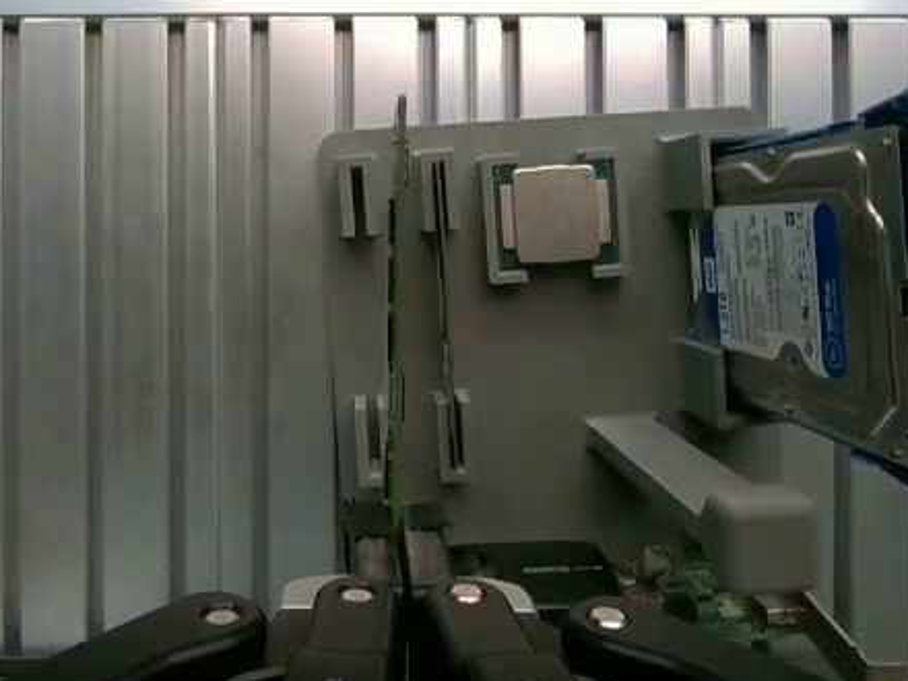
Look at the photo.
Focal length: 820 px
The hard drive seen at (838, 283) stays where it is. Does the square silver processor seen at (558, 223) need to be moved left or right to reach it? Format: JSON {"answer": "right"}
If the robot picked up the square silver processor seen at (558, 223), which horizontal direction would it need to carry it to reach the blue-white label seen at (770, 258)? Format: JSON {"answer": "right"}
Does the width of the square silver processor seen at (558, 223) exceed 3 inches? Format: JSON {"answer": false}
